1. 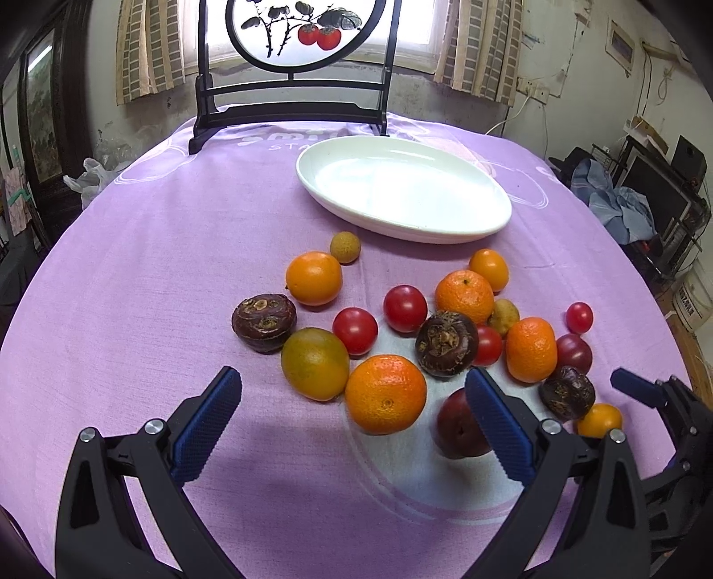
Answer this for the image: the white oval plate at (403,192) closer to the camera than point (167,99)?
yes
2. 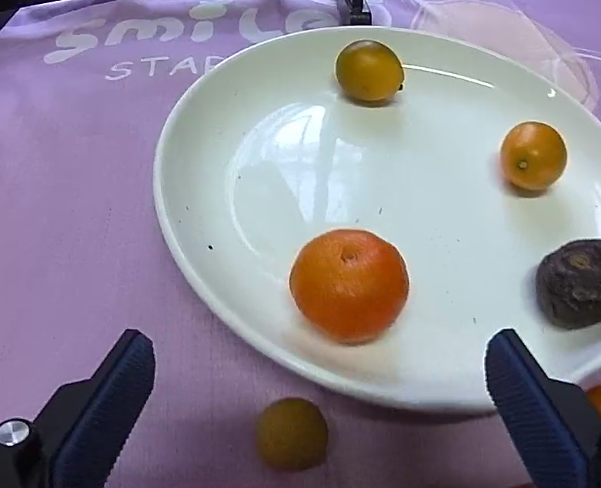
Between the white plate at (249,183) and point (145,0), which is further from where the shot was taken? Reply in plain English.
Point (145,0) is the farther one.
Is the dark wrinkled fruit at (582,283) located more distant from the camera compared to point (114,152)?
no
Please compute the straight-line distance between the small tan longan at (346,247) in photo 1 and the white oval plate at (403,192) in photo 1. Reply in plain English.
roughly 5.6 inches
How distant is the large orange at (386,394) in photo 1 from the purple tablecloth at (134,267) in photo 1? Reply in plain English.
approx 9.5 inches
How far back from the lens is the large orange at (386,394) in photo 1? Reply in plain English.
About 5.0 inches.
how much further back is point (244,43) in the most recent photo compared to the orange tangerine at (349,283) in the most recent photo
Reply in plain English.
6.2 inches more distance.
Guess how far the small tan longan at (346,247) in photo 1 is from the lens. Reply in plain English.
Roughly 8.4 inches.
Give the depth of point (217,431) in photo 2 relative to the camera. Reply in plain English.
The depth is 6.6 inches.
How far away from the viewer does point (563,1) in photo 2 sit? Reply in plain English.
Approximately 15.9 inches.
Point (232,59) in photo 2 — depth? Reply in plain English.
That's 10.2 inches.
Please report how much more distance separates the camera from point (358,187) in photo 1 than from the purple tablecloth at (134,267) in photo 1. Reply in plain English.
Depth difference is 4.2 inches.
